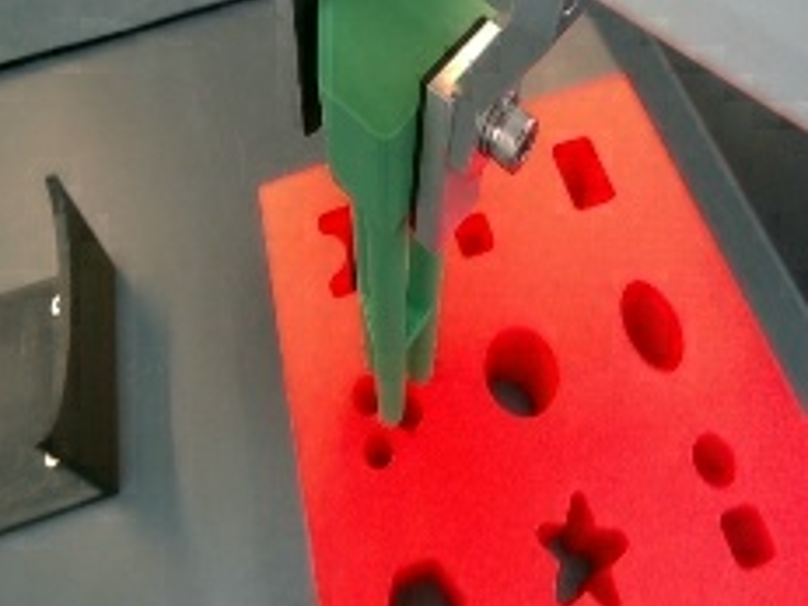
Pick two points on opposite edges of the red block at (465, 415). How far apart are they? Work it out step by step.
Real size: about 23.1 cm
Edge pixels: (294, 441), (779, 369)
Size in pixels = sqrt((779 - 294)^2 + (441 - 369)^2) = 490 px
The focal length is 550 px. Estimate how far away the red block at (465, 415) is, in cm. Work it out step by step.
Distance from the camera = focal length * real size / size in pixels = 550 * 23.1 / 490 = 25.9 cm
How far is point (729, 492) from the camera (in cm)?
23.7
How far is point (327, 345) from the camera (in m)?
0.279
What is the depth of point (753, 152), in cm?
34.1
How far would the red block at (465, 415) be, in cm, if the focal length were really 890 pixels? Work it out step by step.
Distance from the camera = focal length * real size / size in pixels = 890 * 23.1 / 490 = 42.0 cm
